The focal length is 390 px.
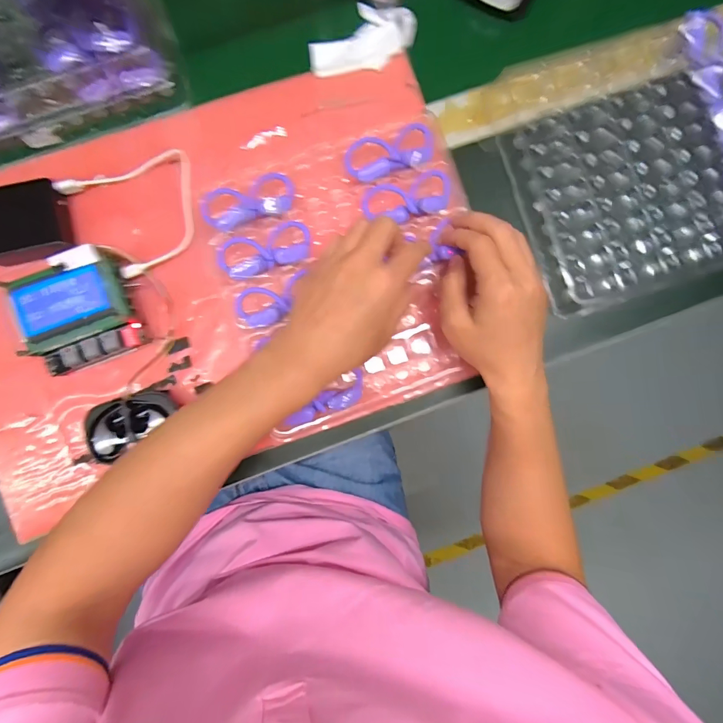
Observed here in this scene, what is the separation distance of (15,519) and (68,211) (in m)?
0.31

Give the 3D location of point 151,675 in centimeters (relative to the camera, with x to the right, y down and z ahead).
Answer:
(-14.7, 21.9, 27.6)

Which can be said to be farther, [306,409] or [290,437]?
[290,437]

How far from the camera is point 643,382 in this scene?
1279 millimetres

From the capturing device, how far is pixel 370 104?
0.39 m

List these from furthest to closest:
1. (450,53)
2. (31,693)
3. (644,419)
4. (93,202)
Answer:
1. (644,419)
2. (450,53)
3. (93,202)
4. (31,693)

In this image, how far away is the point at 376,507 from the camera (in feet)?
1.75

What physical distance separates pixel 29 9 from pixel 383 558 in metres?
0.62

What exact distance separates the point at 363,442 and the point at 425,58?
19.07 inches

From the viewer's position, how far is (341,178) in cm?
37.9

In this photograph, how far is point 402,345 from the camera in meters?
0.38

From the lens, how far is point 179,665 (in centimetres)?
29.1

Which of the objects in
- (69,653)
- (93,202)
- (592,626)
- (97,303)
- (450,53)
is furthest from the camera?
(450,53)

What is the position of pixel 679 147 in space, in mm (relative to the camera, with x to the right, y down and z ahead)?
(328, -221, 398)

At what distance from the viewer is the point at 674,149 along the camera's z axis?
15.66 inches

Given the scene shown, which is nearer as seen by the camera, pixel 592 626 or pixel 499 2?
pixel 592 626

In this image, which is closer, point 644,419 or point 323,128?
point 323,128

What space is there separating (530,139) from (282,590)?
0.51 meters

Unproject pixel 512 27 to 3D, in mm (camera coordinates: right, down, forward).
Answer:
(167, -368, 423)

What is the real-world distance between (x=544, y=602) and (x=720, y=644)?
7.214 feet

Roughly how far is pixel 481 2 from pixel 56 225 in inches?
19.61

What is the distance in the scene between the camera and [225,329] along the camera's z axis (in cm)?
38.3

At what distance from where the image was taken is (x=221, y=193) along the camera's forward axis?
14.14 inches
